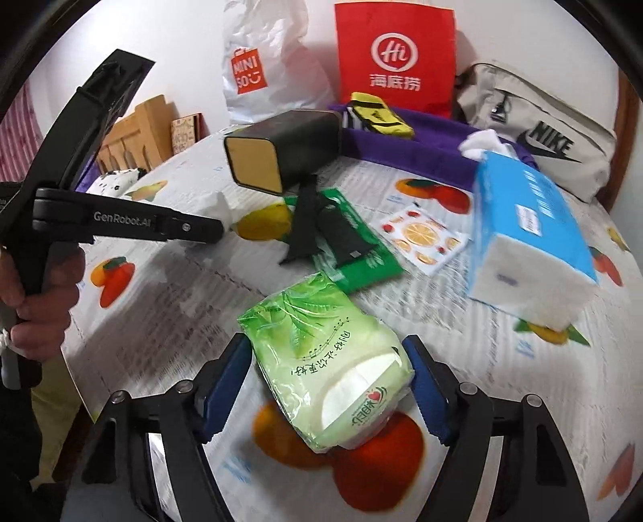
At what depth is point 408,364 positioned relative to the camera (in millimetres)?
92

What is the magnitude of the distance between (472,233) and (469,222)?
0.017m

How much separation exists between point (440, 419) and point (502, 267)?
0.096 meters

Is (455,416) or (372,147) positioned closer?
(455,416)

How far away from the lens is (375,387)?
86 mm

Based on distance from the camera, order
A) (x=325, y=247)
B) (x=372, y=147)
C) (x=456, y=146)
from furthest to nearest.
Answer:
(x=456, y=146) > (x=372, y=147) > (x=325, y=247)

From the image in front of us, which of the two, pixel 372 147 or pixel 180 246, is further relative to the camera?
pixel 372 147

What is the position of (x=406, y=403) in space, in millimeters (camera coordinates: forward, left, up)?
(106, -40, -64)

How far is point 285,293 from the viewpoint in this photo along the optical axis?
12.4 cm

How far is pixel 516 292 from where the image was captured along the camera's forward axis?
12.0 cm

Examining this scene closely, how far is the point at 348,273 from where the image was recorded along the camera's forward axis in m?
0.157

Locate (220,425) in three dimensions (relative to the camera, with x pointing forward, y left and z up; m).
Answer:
(0.070, 0.038, -0.054)

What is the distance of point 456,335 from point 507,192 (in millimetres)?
105

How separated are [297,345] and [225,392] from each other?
0.122 feet

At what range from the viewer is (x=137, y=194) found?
28.7 centimetres

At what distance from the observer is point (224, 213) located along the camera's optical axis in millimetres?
194

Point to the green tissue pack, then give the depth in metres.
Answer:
(330, 361), 0.096 metres

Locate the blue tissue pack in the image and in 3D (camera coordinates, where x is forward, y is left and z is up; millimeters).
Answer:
[531,237], at (101, -113, 20)

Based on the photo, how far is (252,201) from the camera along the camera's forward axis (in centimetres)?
23.5
